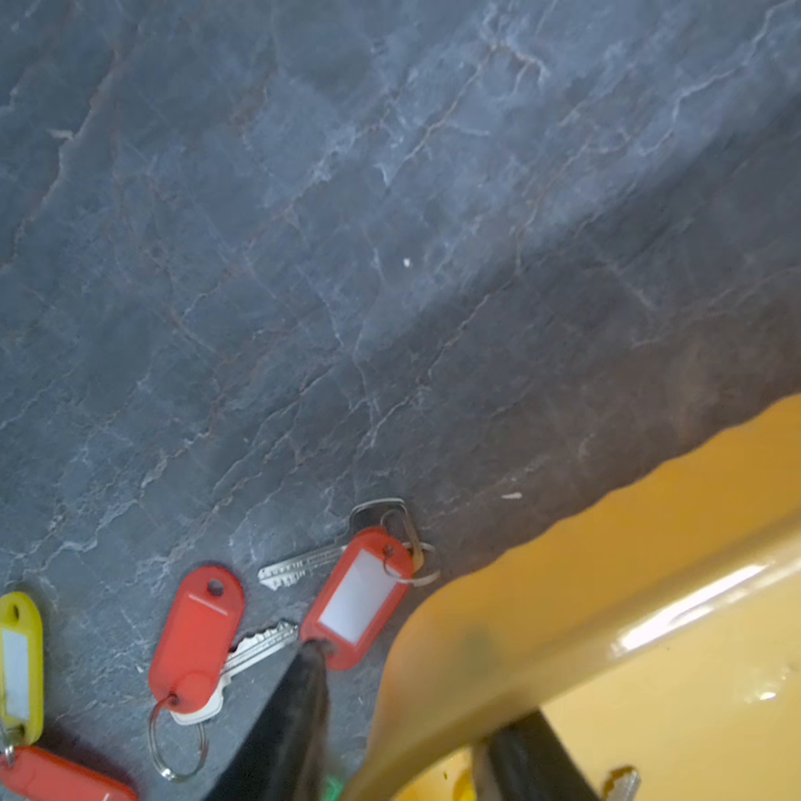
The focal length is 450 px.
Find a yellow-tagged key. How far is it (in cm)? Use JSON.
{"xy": [17, 619], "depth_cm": 15.0}
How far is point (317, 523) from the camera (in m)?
0.142
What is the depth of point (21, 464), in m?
0.146
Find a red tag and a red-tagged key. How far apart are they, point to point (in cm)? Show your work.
Red tag: at (203, 619), depth ≈ 14.4 cm
Red-tagged key: at (359, 599), depth ≈ 14.0 cm
Offset across the image ≈ 5.1 cm
Depth offset = 14.4 − 14.0 = 0.4 cm
Straight-line distance = √(offset across the image² + depth offset²) = √(5.1² + 0.4²) = 5.1 cm
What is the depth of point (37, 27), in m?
0.128
